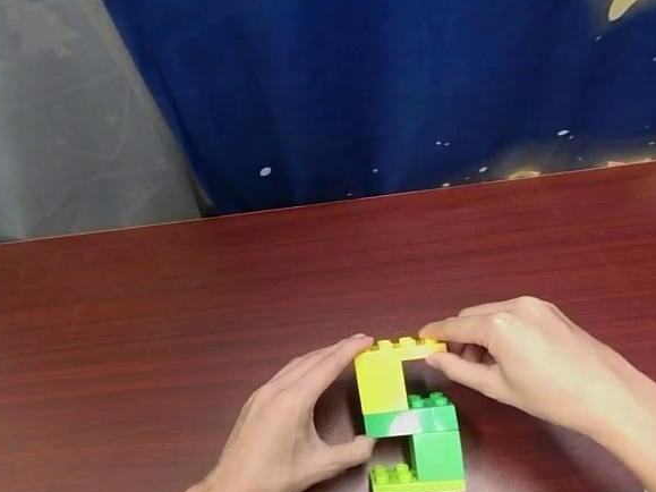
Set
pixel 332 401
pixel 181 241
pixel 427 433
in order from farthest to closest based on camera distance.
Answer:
pixel 181 241, pixel 332 401, pixel 427 433

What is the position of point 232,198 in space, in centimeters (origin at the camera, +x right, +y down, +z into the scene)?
(-10.1, -5.5, 57.0)

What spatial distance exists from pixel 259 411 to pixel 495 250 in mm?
301

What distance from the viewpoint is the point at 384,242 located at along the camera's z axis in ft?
1.780

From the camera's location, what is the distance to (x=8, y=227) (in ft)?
1.905

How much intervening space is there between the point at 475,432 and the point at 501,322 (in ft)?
0.507

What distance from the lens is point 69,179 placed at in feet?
1.681

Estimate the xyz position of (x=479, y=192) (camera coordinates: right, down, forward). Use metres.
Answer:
(0.155, -0.059, 0.583)

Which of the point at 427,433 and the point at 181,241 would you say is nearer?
the point at 427,433

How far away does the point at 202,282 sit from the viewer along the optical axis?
0.523 metres

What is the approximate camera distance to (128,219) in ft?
1.871

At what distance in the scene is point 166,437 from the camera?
0.419 meters

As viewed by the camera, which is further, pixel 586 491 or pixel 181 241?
pixel 181 241

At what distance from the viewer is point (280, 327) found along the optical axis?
19.00 inches

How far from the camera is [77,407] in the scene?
44.2 centimetres

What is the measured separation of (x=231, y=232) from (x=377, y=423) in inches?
11.33

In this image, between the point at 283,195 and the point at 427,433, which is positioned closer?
the point at 427,433

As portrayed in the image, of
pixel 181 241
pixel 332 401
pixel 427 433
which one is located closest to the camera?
pixel 427 433

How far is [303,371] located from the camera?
34.4cm

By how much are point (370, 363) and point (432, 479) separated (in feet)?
0.326

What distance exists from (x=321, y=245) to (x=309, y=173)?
0.266ft

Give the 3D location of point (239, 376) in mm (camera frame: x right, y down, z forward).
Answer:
(-77, 126, 452)

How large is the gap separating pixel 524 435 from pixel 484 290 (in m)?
0.147
